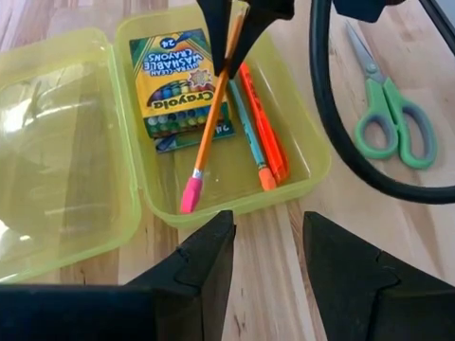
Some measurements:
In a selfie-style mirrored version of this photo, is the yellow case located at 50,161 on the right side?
yes
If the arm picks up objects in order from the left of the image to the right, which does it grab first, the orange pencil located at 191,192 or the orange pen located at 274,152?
the orange pencil
